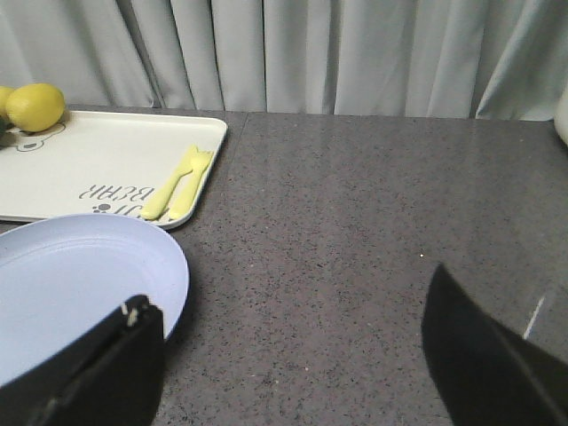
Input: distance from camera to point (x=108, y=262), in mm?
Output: 432
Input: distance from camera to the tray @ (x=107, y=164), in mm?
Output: 583
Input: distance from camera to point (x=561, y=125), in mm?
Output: 624
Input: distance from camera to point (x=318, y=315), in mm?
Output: 387
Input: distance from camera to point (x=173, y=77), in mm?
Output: 705
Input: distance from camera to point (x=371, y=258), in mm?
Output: 444
